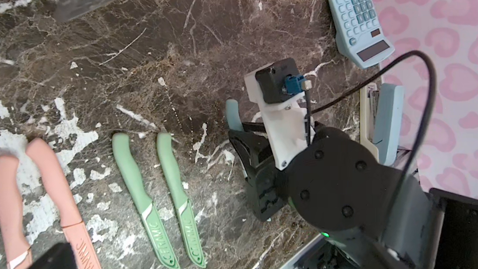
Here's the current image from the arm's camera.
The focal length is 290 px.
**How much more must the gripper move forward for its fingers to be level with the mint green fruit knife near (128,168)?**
Along where the gripper points, the separation between its tips and the mint green fruit knife near (128,168) is 18.4 cm.

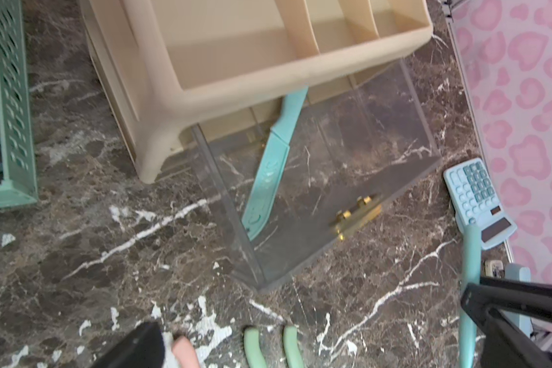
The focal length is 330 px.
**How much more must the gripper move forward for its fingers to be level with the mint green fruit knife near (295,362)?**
Along where the gripper points, the separation between its tips and the mint green fruit knife near (295,362) is 19.0 cm.

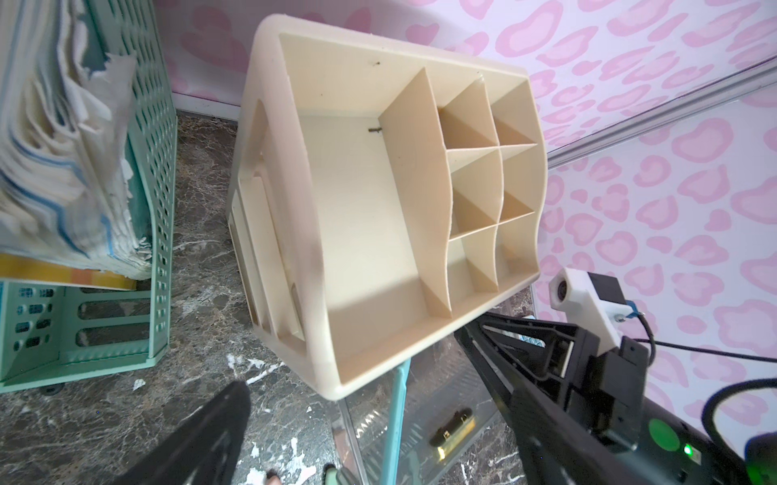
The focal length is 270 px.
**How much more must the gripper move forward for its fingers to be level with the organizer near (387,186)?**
Along where the gripper points, the separation between its tips and the organizer near (387,186) is 12.7 cm.

